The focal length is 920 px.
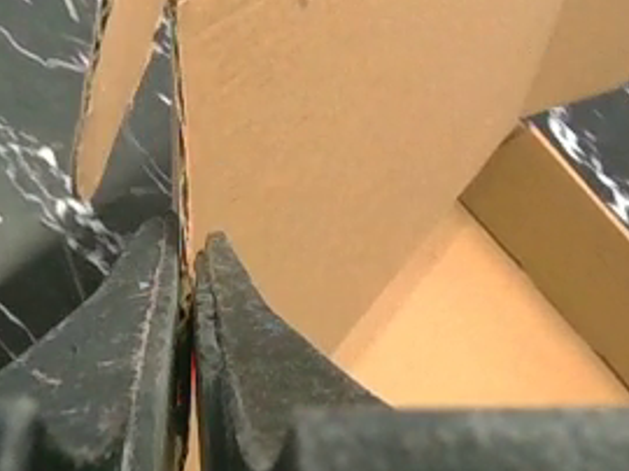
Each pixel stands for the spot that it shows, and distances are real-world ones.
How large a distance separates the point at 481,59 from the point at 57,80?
0.177 meters

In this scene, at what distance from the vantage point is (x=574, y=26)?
38.9cm

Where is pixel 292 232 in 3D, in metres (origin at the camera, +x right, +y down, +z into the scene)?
(-0.006, -0.001, 0.239)

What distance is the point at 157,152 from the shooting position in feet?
1.288

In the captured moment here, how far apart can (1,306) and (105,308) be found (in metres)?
0.243

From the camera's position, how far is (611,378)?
489 millimetres

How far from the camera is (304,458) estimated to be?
0.115 feet

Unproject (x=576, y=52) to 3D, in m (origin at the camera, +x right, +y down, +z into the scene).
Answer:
(0.111, -0.079, 0.401)

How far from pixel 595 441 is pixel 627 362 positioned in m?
0.471

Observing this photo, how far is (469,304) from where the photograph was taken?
0.456 meters

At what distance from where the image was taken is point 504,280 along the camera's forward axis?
18.68 inches

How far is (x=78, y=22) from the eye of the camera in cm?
39.4

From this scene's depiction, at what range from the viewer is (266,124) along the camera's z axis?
19.4 centimetres

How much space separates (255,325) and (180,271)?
24 mm

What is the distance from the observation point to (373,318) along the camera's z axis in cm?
42.1

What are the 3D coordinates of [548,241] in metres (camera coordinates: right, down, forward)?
(0.113, 0.002, 0.467)
